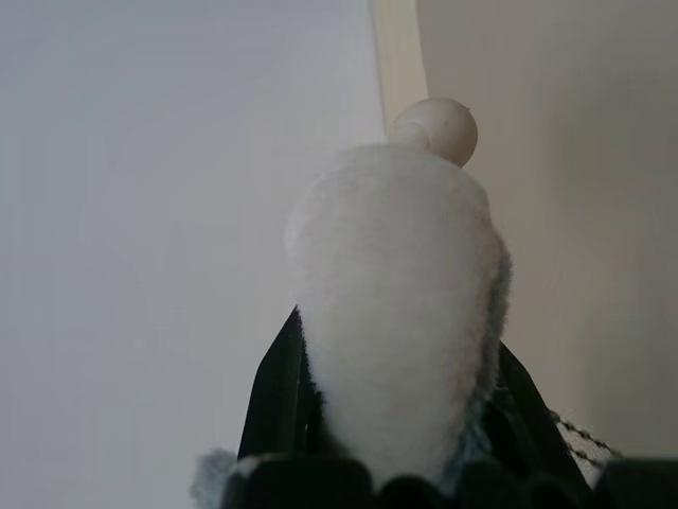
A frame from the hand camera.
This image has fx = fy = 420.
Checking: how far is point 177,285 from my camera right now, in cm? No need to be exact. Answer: 45
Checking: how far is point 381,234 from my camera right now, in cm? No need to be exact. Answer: 6
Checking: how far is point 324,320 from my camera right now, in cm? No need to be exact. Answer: 6
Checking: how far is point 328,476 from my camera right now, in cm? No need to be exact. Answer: 5
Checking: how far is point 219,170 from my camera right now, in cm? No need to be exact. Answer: 46
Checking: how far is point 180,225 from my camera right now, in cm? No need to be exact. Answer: 45
